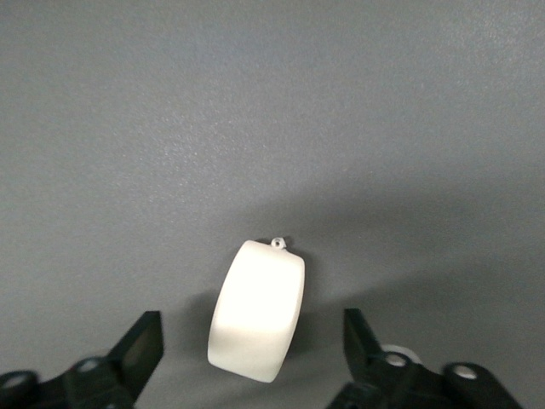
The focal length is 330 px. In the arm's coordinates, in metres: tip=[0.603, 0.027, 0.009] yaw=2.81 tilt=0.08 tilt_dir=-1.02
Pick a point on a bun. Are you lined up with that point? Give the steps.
Bun: at (258, 309)
Spot straight below the gripper: (254, 333)
Gap right in the picture ≈ 0.004 m
Gap up in the picture ≈ 0.017 m
Picture right, in the arm's axes = (cos(yaw), sin(yaw)) = (cos(2.81), sin(2.81)) = (-0.946, 0.326)
Picture up, in the arm's axes = (-sin(yaw), cos(yaw)) = (-0.326, -0.946)
Move = gap right * picture right + gap up * picture up = 0.004 * (-0.946, 0.326) + 0.017 * (-0.326, -0.946) = (-0.009, -0.015) m
Target = tip + move = (0.603, 0.027) + (-0.009, -0.015) = (0.594, 0.012) m
Distance to move = sqrt((-0.009)^2 + (-0.015)^2) = 0.017 m
Lined up (within 0.02 m)? 0.017 < 0.02, so yes
